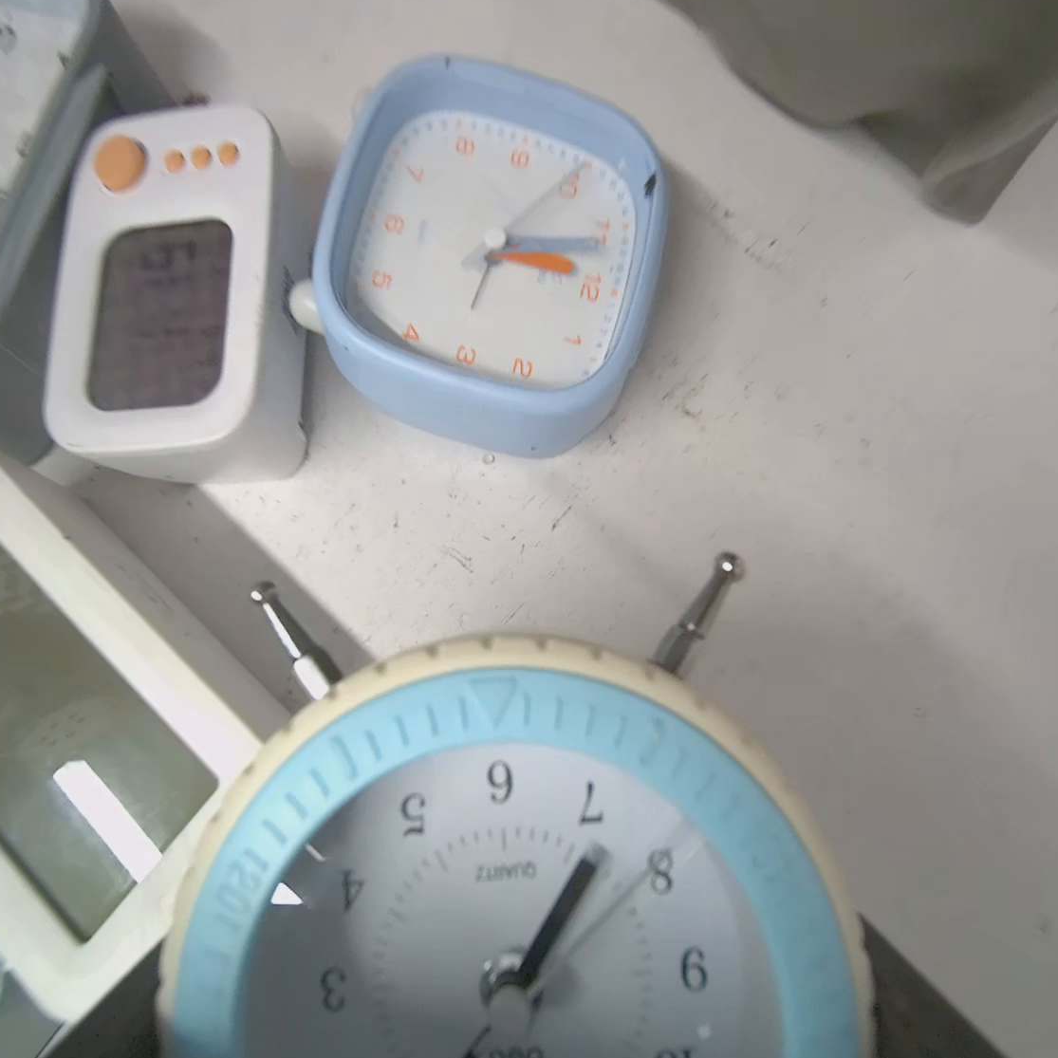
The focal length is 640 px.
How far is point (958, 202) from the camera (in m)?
0.21
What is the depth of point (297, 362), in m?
0.20
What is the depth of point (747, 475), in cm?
20.4
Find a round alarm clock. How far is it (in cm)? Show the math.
Pixel: (492, 226)
Edge pixels: (326, 202), (652, 309)
Size in pixels = sqrt((652 - 326)^2 + (309 - 202)^2) = 343 px
Actual size: about 9.8 cm
Depth = focal length * actual size / size in pixels = 640 * 9.8 / 343 = 18.3 cm
